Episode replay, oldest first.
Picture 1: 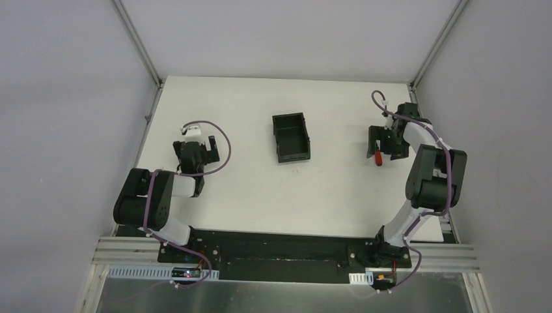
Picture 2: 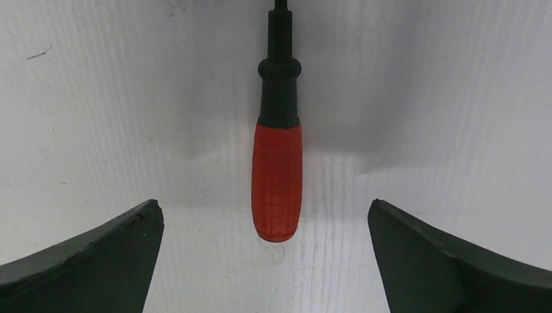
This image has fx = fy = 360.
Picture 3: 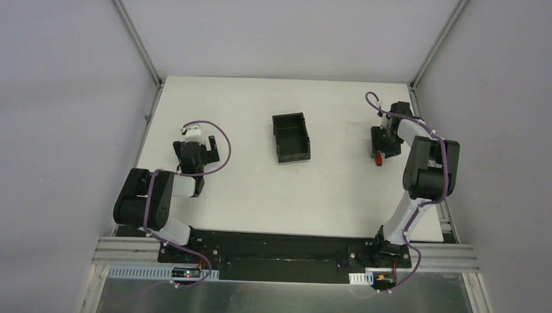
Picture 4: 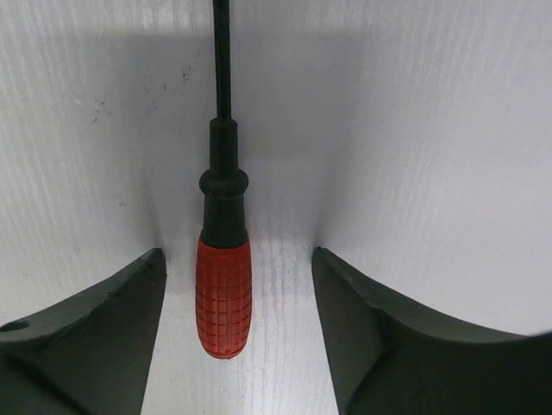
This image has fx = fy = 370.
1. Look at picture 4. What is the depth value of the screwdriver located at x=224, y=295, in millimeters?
About 134 mm.
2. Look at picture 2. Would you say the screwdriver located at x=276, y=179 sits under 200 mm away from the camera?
Yep.
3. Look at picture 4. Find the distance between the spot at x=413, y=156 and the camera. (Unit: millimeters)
About 133 mm.
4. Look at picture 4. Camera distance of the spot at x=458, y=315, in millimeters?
About 179 mm.
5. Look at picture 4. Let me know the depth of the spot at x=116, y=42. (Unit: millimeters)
About 105 mm.
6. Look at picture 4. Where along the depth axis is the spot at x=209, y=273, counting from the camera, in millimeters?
About 131 mm.
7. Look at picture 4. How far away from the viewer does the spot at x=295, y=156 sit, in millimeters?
About 129 mm.
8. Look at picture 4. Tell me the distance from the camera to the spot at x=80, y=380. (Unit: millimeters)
About 67 mm.
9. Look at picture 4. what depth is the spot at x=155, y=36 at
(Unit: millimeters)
About 105 mm.
